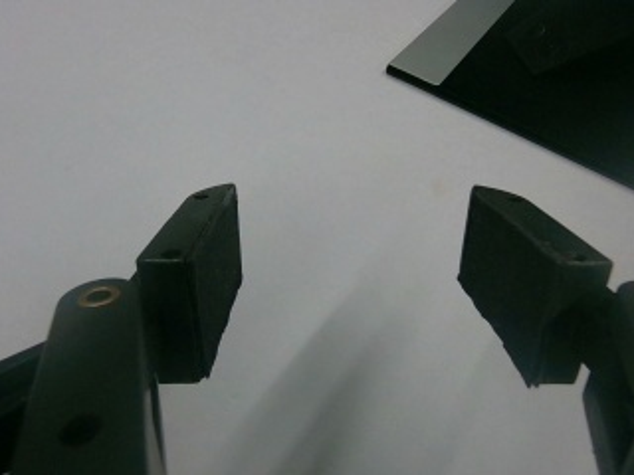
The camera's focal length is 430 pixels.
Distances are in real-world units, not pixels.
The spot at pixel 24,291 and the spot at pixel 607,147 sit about 24.8 cm from each other.
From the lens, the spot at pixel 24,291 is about 14.4 cm away.
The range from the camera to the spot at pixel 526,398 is 13.4 cm.
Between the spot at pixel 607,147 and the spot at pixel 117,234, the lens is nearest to the spot at pixel 117,234.
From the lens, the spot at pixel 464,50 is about 23.7 cm away.
